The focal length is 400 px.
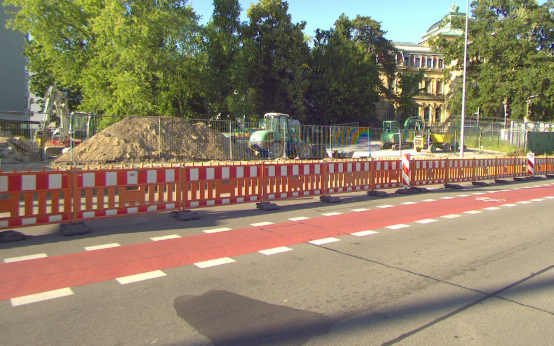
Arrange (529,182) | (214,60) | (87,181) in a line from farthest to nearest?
(214,60)
(529,182)
(87,181)

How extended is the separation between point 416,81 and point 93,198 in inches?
2829

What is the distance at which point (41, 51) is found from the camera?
1413 inches

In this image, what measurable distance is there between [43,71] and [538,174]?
43.4 meters

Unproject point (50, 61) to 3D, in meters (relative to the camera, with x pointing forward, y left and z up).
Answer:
(39.54, 23.06, 10.89)

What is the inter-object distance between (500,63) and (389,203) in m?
54.8

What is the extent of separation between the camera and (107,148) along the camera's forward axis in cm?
1682

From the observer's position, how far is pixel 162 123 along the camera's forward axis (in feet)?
63.7

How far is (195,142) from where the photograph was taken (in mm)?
19448

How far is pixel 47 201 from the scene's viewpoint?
9.27 metres

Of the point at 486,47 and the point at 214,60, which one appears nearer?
the point at 214,60

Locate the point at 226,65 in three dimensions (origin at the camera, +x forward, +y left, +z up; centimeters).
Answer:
(4016, 520, 1067)

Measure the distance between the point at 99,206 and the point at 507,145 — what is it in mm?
37143

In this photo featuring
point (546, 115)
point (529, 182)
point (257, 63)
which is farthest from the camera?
point (546, 115)

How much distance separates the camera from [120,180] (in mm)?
7700

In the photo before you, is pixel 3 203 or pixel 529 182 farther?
pixel 529 182

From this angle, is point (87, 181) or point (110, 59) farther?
point (110, 59)

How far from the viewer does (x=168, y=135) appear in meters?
18.9

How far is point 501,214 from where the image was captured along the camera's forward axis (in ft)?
29.4

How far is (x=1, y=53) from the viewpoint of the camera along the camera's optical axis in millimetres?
67848

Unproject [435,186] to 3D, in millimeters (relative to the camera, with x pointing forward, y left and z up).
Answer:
(14662, -5779, -460)

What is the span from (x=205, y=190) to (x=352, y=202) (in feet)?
13.8

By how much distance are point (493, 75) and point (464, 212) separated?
52642 millimetres
